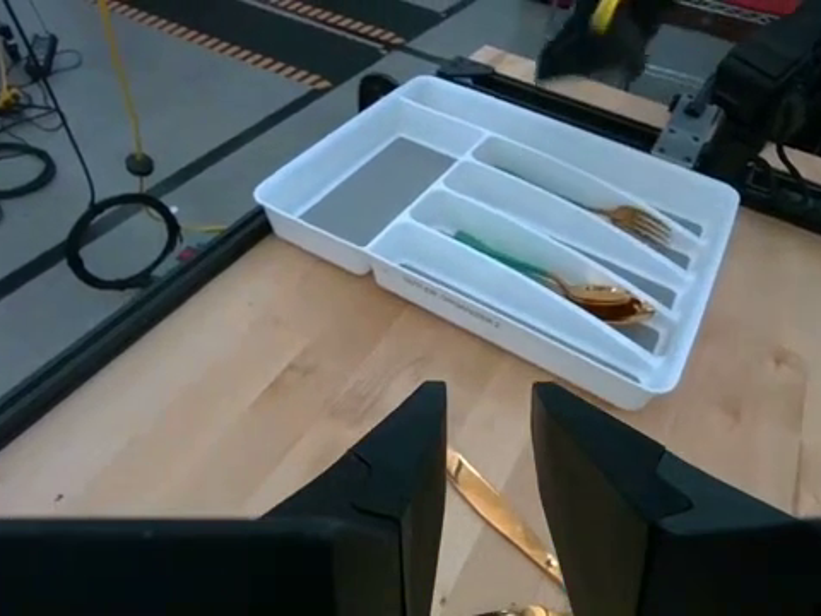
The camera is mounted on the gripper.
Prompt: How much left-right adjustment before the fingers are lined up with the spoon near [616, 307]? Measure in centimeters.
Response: Measured sideways from the fingers, the position of the spoon near [616, 307] is 13.5 centimetres to the right.

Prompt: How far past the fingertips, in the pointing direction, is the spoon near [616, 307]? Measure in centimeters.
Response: Along the tool axis, the spoon near [616, 307] sits beyond the tool tip by 35.0 centimetres.

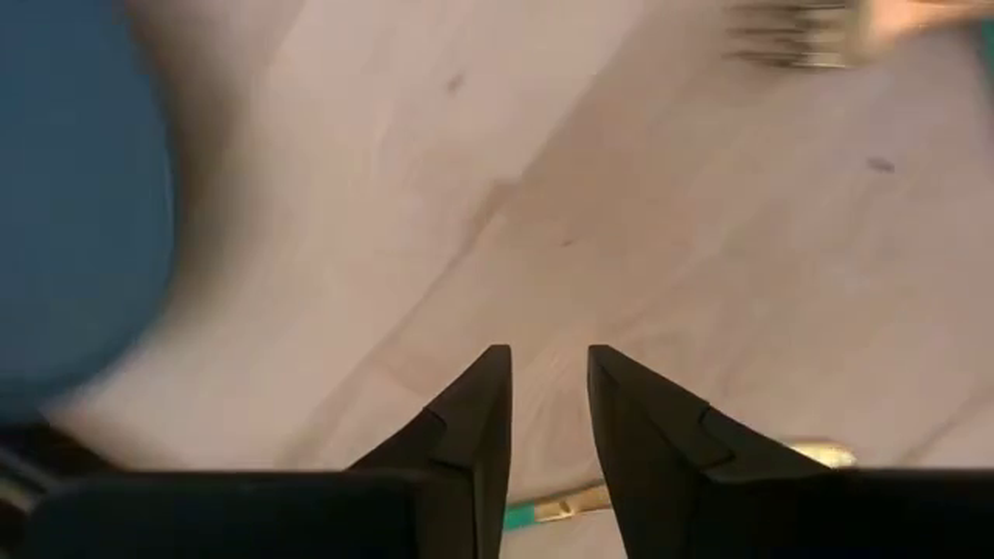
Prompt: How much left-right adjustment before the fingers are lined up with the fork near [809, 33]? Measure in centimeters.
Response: Measured sideways from the fingers, the position of the fork near [809, 33] is 9.3 centimetres to the right.

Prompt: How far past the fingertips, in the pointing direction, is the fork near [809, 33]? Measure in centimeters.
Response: Along the tool axis, the fork near [809, 33] sits beyond the tool tip by 8.9 centimetres.

